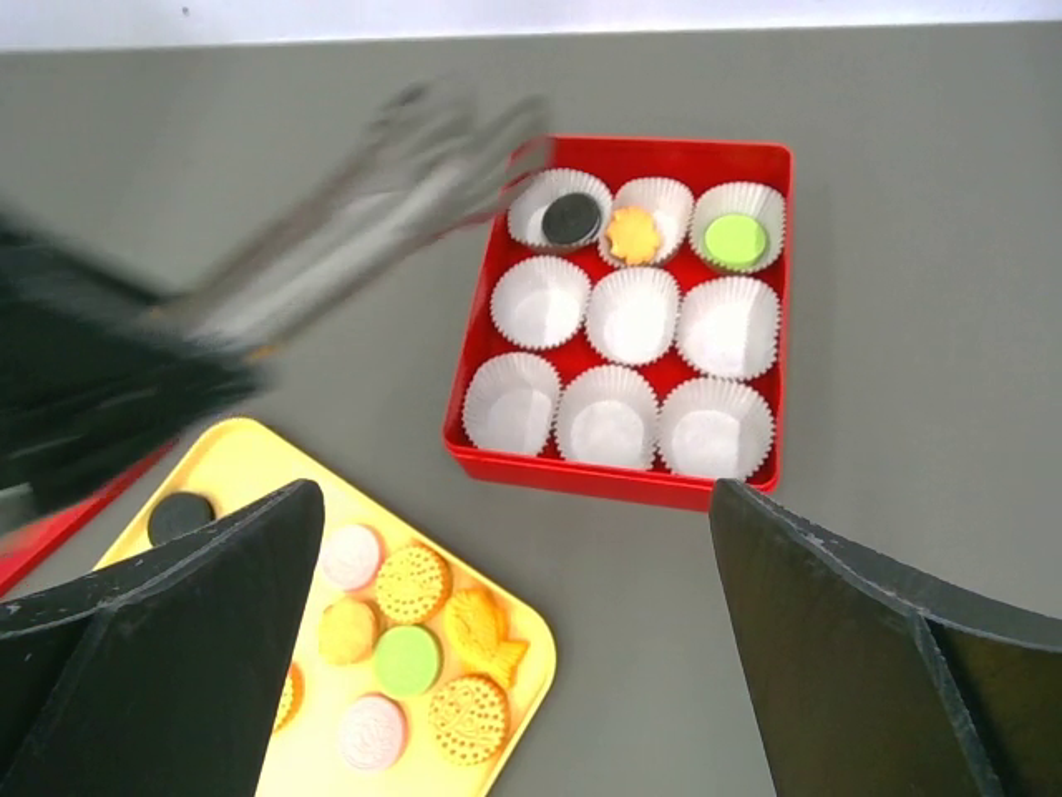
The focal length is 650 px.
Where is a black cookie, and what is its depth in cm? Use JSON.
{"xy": [183, 513], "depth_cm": 45.4}
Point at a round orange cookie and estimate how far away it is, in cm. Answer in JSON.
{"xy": [415, 573], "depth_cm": 41.4}
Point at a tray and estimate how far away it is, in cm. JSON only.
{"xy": [304, 764], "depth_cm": 39.1}
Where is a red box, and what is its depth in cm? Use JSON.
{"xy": [706, 165], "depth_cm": 47.7}
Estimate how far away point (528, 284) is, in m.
0.48
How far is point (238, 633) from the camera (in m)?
0.11
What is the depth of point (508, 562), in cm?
42.2
